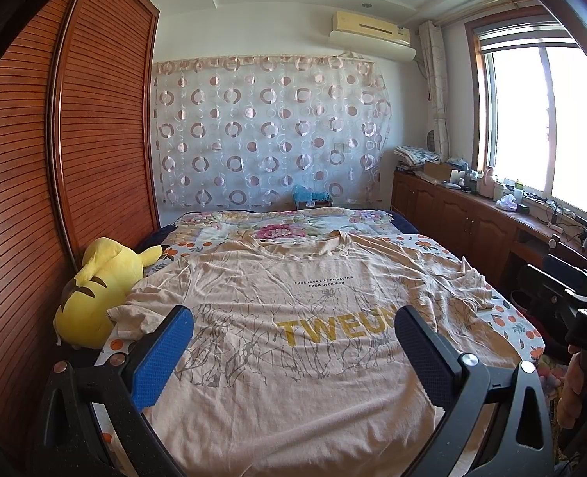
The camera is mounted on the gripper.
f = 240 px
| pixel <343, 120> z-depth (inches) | 79.6 |
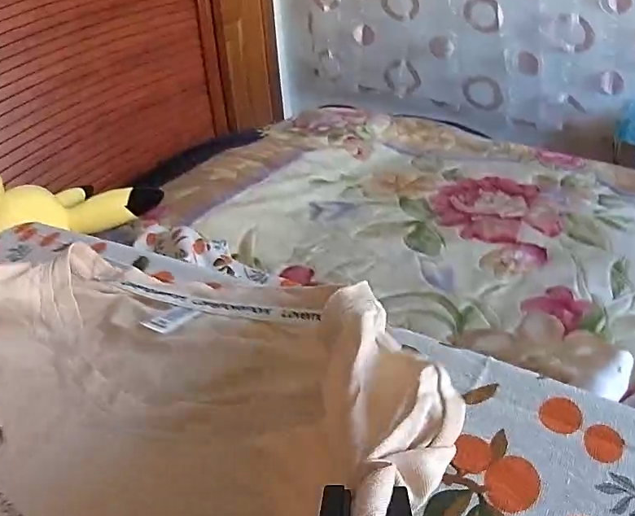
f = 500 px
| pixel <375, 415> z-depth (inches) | 5.3 |
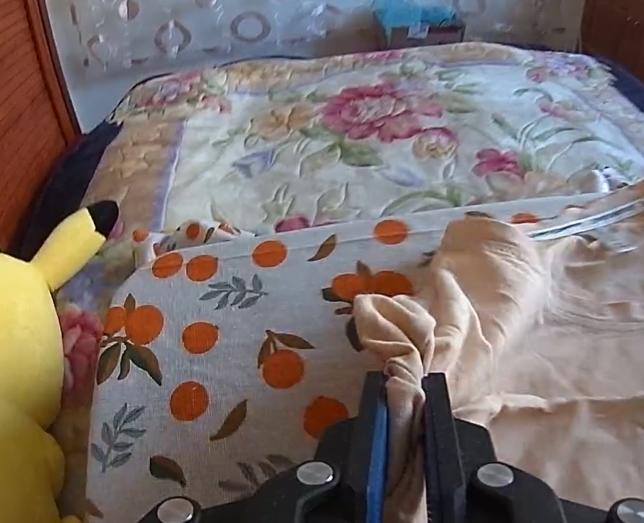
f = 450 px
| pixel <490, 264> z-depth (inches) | 8.5 |
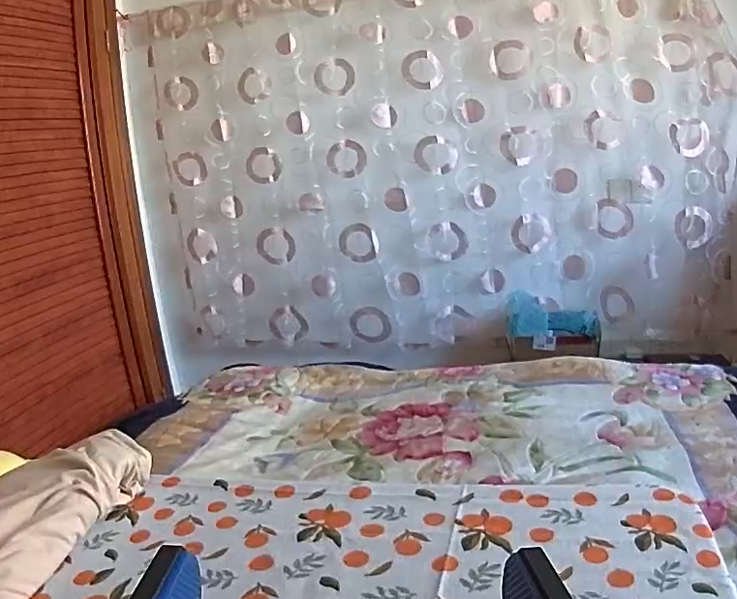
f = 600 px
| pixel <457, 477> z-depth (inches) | 37.4 |
